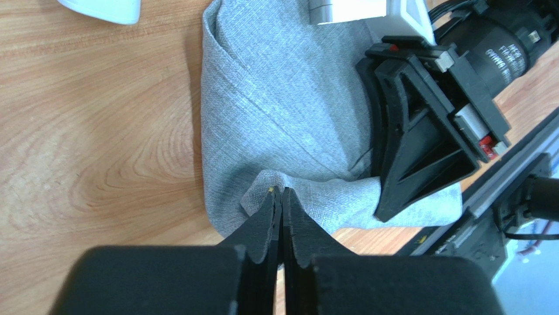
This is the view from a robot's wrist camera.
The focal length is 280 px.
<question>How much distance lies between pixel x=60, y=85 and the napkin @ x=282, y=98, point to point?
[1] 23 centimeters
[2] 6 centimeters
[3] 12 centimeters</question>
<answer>[3]</answer>
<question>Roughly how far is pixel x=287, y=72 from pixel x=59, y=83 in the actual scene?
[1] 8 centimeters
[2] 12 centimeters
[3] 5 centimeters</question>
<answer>[2]</answer>
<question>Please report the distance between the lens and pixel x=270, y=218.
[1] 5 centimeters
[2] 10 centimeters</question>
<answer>[2]</answer>
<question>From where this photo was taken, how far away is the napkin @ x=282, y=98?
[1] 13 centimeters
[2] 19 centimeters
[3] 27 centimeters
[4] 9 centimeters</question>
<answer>[2]</answer>
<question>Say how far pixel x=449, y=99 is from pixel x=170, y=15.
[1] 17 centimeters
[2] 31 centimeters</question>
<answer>[1]</answer>
